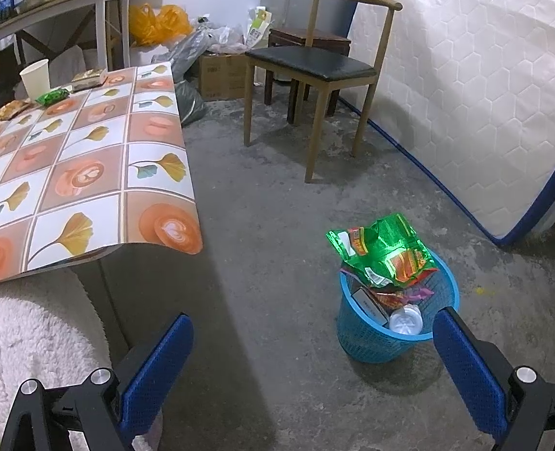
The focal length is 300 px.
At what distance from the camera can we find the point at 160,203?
260mm

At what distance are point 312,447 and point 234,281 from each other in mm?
454

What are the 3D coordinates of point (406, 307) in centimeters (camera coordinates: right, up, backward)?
(23.3, -15.0, -49.1)

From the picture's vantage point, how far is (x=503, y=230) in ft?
2.913

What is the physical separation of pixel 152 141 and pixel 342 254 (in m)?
0.375

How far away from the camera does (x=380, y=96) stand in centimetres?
141.5

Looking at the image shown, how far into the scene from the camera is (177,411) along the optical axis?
0.516 meters

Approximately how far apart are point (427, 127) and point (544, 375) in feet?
3.646

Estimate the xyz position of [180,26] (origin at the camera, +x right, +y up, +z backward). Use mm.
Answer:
(-664, 1279, -1544)

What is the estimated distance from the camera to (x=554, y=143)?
2.070ft

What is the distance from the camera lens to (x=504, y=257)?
0.884 meters

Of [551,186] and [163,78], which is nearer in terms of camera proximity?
[163,78]

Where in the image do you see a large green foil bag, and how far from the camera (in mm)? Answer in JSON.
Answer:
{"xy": [382, 248], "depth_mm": 590}

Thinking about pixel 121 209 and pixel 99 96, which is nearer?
pixel 121 209

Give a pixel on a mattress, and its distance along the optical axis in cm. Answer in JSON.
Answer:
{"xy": [497, 71], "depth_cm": 76.8}

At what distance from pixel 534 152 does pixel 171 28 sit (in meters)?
2.027

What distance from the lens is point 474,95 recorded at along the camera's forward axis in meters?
0.895

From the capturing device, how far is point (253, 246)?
0.858 m

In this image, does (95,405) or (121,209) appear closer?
(95,405)

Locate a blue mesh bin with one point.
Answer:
(365,337)

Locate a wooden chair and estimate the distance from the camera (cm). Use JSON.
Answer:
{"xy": [319, 62], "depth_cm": 91.4}
